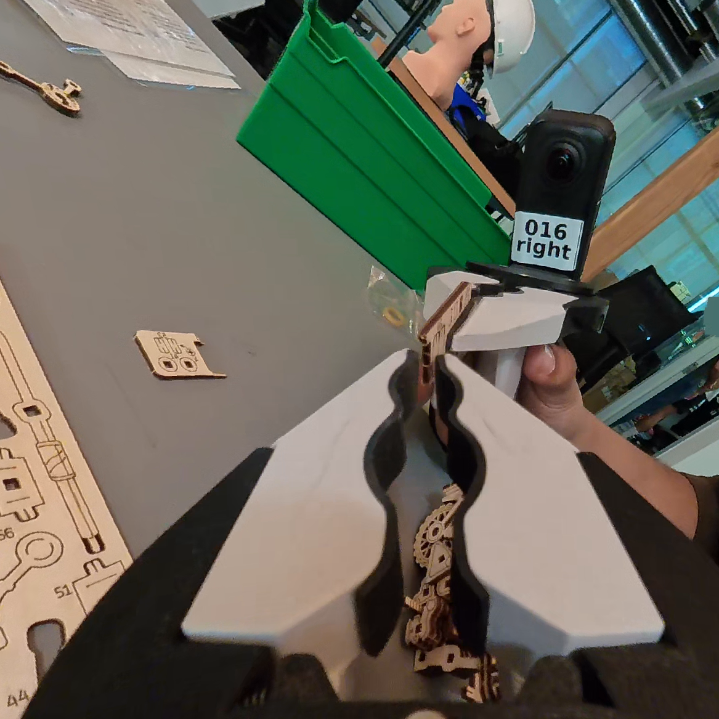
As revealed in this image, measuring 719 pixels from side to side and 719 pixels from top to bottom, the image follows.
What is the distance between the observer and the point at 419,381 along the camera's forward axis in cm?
12.1

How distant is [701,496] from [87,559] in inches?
16.81

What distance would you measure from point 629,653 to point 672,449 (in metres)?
3.220

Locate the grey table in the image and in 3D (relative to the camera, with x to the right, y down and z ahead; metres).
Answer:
[132, 229], at (-0.098, -0.057, 0.252)

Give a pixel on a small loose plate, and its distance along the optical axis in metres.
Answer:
[176,356], 0.211 metres

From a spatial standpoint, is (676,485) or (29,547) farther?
(676,485)

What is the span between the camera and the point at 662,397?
142.10 inches

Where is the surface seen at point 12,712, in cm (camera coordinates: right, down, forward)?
(-7.0, 7.4, 10.9)

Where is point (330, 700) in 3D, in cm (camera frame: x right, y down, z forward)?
(-0.3, 3.9, 5.4)

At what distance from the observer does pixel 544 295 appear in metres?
0.209

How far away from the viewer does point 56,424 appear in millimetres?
160

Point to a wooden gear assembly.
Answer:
(438, 581)

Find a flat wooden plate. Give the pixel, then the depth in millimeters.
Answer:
(435, 335), 153 millimeters

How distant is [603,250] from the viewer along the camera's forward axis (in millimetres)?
2578

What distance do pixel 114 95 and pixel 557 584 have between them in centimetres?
35.9

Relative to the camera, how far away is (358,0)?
2925 mm

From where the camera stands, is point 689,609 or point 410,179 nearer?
point 689,609

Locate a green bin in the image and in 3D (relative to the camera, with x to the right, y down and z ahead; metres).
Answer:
[355, 159], at (0.005, -0.156, 0.416)

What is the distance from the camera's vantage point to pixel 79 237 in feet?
0.740

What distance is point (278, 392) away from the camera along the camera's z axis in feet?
0.800

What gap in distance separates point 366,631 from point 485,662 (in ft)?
0.392
